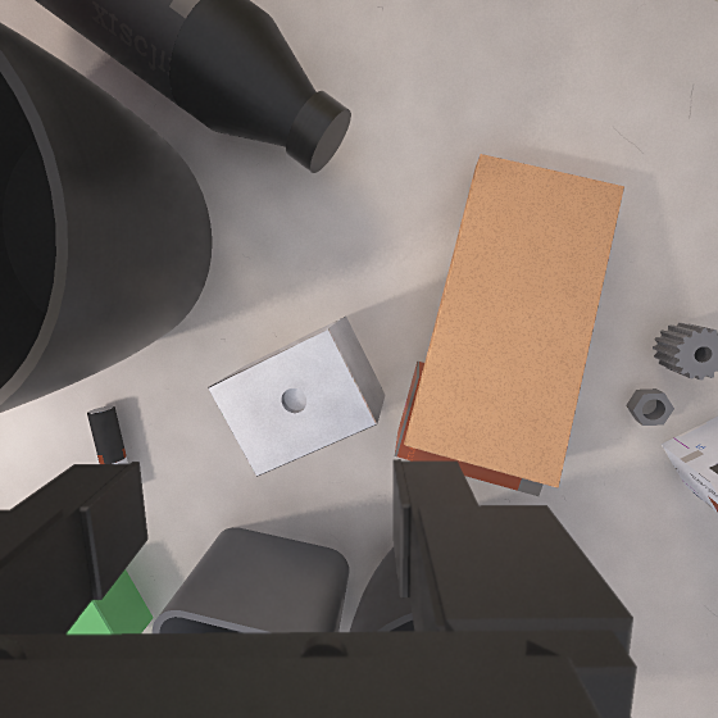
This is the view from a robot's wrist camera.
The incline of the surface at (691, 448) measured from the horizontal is 90°.
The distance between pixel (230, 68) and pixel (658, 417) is 245 mm.
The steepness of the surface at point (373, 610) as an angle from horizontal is 88°.
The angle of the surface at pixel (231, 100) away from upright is 52°.
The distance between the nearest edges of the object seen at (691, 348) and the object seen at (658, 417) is 11 mm.
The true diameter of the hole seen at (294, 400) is 11 mm.
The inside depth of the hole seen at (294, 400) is 4 mm.
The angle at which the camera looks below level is 76°.
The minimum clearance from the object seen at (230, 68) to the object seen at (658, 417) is 186 mm.
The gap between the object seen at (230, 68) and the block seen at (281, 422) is 67 mm.
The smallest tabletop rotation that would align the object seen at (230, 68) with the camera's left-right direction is 35°.
